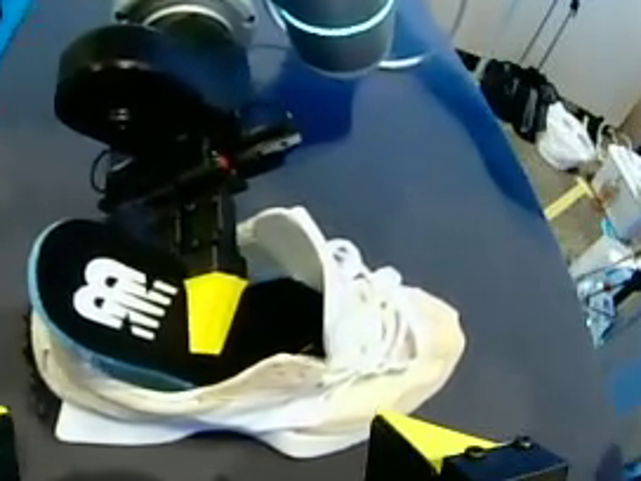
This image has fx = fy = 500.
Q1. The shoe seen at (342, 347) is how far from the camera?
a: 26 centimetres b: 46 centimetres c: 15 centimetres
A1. a

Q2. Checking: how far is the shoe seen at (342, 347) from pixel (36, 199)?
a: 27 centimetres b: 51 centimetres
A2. a

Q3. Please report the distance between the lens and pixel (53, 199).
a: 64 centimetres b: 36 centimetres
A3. b

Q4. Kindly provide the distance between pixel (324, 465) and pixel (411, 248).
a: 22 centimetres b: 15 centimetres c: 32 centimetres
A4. a

